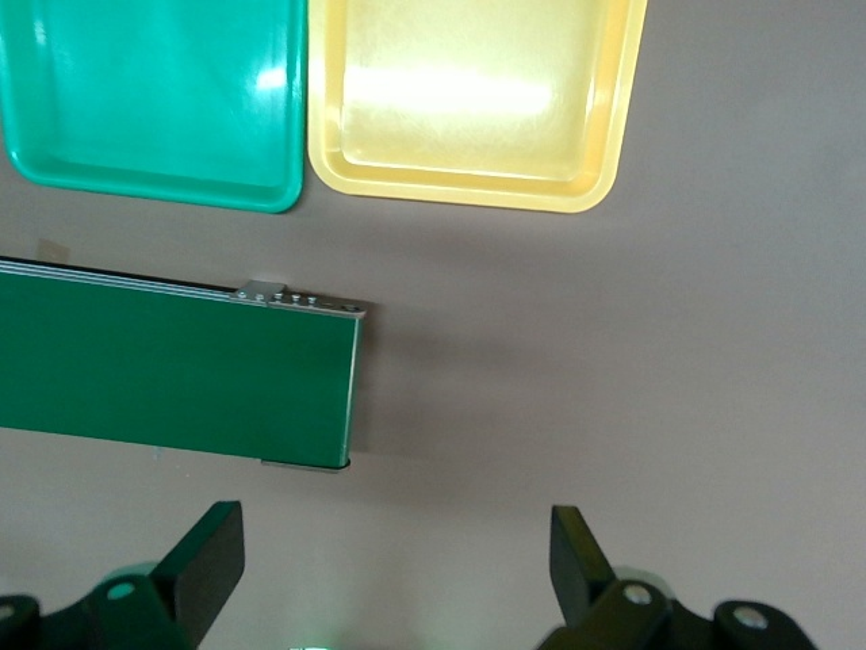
**Question:** do i go right to grab the shallow green plastic tray at [169, 100]?
**Answer:** no

**Question:** do i go right to grab the yellow tray at [482, 102]?
**Answer:** yes

**Question:** Going 20 centimetres along the direction the fingers point: short of the yellow tray at [482, 102] still?
**Answer:** yes

